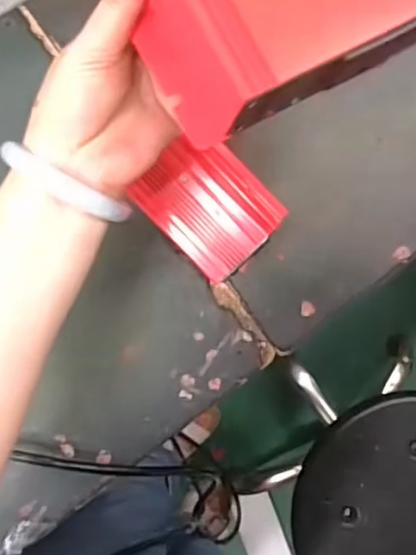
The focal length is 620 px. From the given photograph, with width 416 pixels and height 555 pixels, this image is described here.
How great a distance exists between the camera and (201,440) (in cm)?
125.4

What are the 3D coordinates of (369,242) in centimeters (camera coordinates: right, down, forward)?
(15.7, -3.4, 58.6)

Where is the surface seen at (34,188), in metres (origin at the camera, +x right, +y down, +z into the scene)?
(-0.088, -0.047, 0.335)

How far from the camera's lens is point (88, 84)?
31.4cm

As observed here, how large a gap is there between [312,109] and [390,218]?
12.9 centimetres

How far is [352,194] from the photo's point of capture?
1.919ft

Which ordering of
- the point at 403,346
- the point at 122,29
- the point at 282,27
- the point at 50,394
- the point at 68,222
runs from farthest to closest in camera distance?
the point at 403,346 → the point at 50,394 → the point at 68,222 → the point at 122,29 → the point at 282,27

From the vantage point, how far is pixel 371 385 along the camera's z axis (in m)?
1.275

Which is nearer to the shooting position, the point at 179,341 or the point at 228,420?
the point at 179,341

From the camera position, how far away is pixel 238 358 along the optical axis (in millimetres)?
582

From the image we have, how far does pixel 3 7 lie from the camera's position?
574mm

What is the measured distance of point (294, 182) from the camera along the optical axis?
1.937 feet

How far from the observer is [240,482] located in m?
1.249

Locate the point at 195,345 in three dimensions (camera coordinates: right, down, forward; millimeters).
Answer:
(-9, 62, 583)

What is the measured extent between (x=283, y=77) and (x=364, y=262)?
354 millimetres

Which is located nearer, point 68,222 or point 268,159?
point 68,222

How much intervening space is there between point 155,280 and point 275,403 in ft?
2.772

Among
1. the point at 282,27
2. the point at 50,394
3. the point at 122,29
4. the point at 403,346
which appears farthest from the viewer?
the point at 403,346

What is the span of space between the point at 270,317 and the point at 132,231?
149mm

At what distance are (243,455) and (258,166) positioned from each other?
82.3 centimetres

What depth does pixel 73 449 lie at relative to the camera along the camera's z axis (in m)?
0.580

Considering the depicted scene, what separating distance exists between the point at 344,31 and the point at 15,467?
1.566 ft

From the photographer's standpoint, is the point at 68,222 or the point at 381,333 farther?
the point at 381,333
